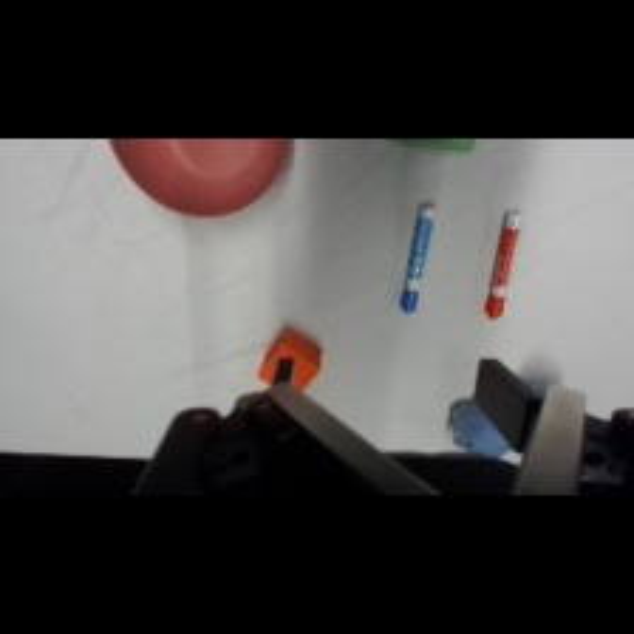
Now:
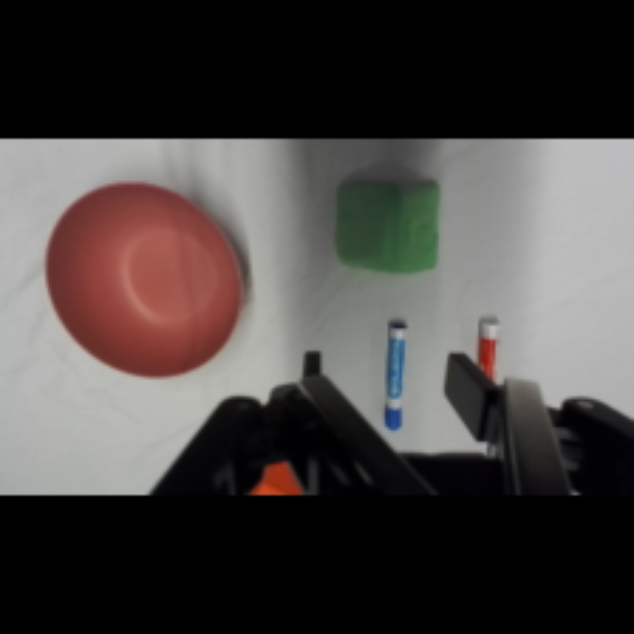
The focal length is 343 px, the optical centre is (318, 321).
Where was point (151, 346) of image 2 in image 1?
[191, 192]
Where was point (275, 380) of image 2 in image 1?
[302, 252]
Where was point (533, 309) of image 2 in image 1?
[556, 206]
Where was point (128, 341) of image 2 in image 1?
[170, 183]
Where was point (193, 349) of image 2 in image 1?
[233, 197]
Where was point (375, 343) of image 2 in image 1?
[402, 224]
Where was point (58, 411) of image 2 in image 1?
[87, 261]
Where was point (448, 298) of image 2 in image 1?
[478, 185]
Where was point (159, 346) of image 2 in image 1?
[199, 194]
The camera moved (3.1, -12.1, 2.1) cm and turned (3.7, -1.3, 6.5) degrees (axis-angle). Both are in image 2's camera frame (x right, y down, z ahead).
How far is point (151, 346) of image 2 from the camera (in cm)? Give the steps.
Match in image 1: (191, 192)
Lens distortion: small
Corrected for the turn = (191, 192) rotated by (-3.7, 1.3, -6.5) degrees = (190, 232)
Parallax in y = 232 - 346 = -114 px
Pixels from centre = 232 - 321 = -89 px
Depth = (focal length · move down - pixels from centre · move ahead) / parallax = (343 · (-12.1) - (-89) · 2.1) / (-114) = (-4150.3 - (-186.9)) / (-114) = -3963.4 / (-114) = 34.8 cm
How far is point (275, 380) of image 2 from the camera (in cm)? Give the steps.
Match in image 1: (302, 252)
Lens distortion: small
Corrected for the turn = (302, 252) rotated by (-3.7, 1.3, -6.5) degrees = (304, 277)
Parallax in y = 277 - 380 = -103 px
Pixels from centre = 277 - 321 = -44 px
Depth = (focal length · move down - pixels from centre · move ahead) / parallax = (343 · (-12.1) - (-44) · 2.1) / (-103) = (-4150.3 - (-92.4)) / (-103) = -4057.9 / (-103) = 39.4 cm
